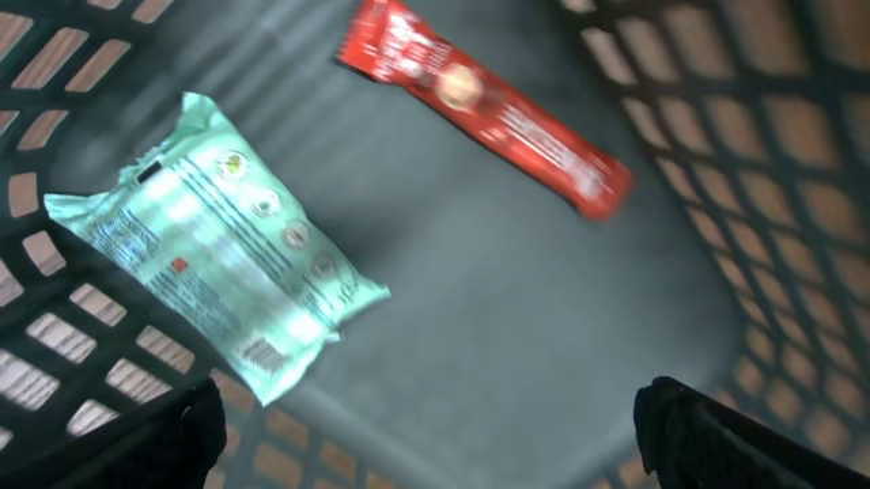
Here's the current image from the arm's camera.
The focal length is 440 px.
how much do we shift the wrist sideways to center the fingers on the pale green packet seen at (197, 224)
9.5 cm to the left
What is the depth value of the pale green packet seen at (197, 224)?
17.6 cm
